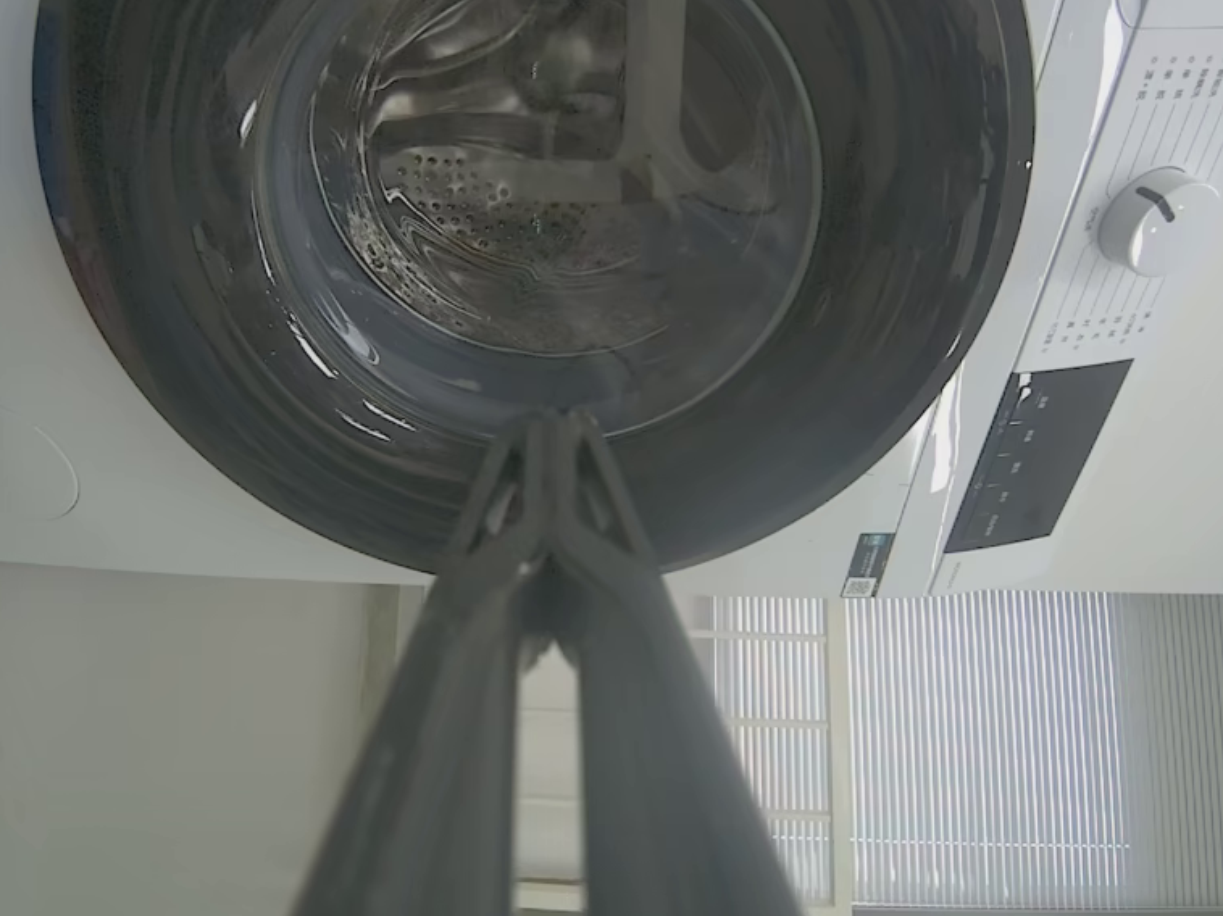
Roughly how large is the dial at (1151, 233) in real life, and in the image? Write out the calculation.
Real size ~ 5.8 cm
Edge pixels: (1134, 269), (1183, 171)
Size in the image = sqrt((1183 - 1134)**2 + (269 - 171)**2) = 110 px
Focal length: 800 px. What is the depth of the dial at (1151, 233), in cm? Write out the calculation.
Distance = focal length * real size / size in the image = 800 * 5.8 / 110 = 42.2 cm
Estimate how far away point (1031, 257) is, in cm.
45.3
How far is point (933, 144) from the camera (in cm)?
38.4
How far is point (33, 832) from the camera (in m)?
0.736
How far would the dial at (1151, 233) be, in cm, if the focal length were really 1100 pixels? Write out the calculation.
Distance = focal length * real size / size in the image = 1100 * 5.8 / 110 = 58.0 cm
